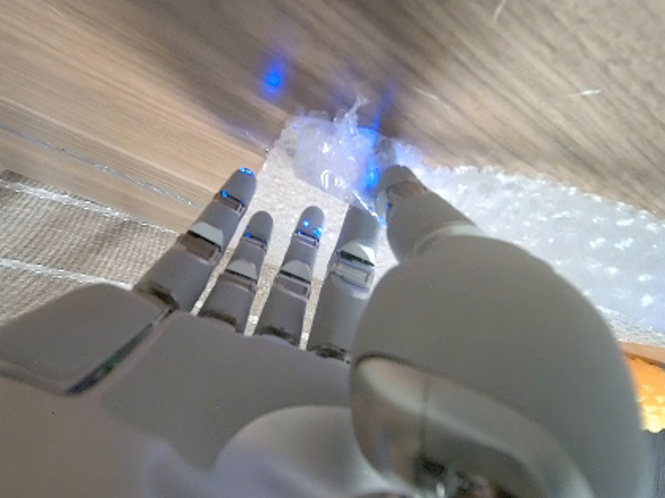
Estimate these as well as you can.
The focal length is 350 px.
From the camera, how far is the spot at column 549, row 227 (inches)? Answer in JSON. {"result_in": 6}
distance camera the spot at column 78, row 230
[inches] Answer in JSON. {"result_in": 21}
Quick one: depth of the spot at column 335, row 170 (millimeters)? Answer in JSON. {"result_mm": 139}
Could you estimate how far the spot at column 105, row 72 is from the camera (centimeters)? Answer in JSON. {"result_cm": 16}
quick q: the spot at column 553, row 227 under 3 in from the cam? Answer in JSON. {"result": false}
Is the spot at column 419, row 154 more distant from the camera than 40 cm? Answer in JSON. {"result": false}
